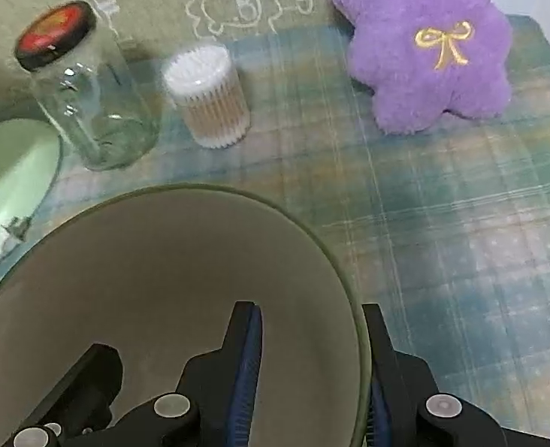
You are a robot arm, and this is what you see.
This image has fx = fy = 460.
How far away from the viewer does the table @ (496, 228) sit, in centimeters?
29.5 centimeters
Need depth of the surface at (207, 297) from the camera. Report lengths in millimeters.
150 millimeters
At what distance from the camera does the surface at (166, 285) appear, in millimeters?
151 millimeters
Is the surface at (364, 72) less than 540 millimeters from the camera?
yes
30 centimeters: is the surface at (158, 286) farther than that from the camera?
no
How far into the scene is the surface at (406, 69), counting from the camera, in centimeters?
31.4 centimeters
